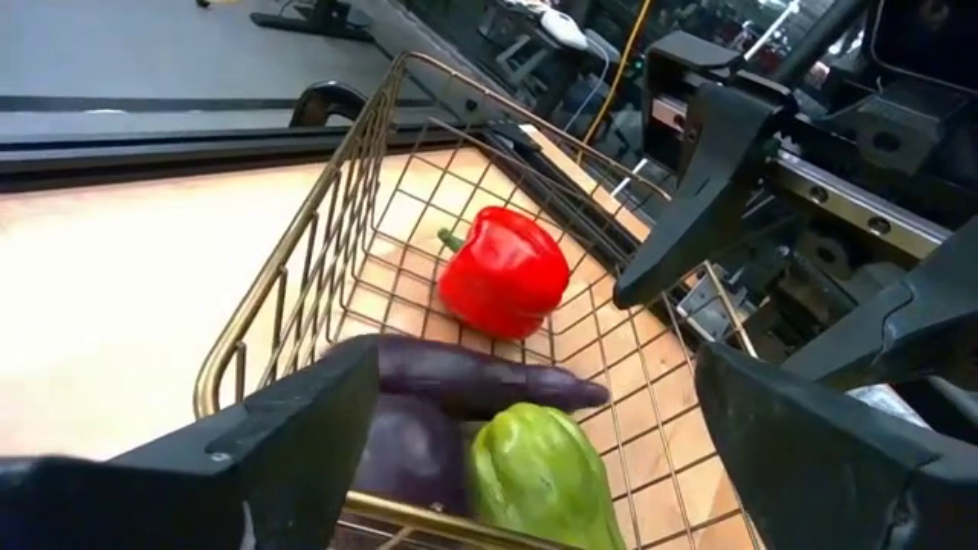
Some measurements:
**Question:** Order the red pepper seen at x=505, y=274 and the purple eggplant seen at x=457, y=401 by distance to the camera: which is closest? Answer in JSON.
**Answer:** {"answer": "purple eggplant"}

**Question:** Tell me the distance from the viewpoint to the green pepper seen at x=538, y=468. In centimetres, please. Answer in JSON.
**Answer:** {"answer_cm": 21.8}

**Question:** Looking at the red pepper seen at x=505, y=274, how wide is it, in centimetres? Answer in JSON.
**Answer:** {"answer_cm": 7.1}

